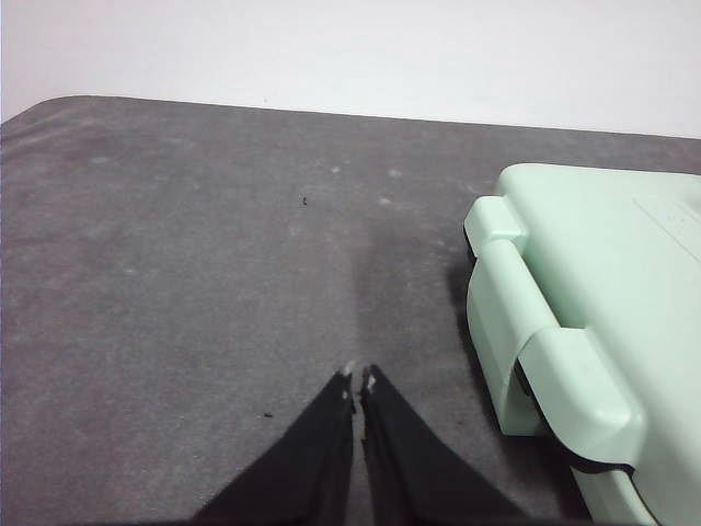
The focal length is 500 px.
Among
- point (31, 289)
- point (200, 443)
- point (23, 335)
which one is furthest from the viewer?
point (31, 289)

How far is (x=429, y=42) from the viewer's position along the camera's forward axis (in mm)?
659

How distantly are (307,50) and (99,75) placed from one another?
27.9 cm

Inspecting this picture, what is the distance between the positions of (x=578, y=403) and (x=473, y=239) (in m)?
0.141

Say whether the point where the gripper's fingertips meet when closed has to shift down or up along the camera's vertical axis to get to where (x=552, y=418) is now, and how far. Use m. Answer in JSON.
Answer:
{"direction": "down", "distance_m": 0.029}

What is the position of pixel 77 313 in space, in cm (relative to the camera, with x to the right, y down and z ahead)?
(-18.0, 3.2, 32.0)

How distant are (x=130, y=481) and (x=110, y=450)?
0.022 meters

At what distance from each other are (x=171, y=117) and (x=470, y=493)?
66.2 centimetres

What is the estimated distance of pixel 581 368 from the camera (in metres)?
0.192

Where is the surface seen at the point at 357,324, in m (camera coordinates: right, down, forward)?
(-0.001, 0.041, 0.332)

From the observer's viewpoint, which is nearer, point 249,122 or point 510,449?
point 510,449

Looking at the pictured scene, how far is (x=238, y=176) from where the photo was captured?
19.93 inches

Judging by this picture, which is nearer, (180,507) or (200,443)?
(180,507)

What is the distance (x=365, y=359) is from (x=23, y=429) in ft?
0.598

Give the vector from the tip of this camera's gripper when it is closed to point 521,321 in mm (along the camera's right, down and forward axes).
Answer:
(74, -3, 107)

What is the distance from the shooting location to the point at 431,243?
1.395ft

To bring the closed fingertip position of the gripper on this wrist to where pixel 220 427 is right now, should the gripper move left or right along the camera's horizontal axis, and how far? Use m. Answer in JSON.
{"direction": "left", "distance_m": 0.072}

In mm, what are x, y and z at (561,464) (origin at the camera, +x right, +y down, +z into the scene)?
(103, 102, 254)

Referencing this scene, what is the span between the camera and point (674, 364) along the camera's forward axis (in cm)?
18.5

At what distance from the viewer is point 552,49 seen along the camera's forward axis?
0.670 meters

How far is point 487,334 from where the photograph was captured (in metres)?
0.269

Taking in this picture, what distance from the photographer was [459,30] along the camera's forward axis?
0.652m

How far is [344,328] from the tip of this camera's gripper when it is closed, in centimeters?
20.7

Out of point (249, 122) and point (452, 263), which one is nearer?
point (452, 263)

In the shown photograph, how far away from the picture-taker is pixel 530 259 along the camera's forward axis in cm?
27.1

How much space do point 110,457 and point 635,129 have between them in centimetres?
77.6

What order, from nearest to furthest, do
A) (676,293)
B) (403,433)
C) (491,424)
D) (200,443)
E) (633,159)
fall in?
(403,433)
(676,293)
(200,443)
(491,424)
(633,159)
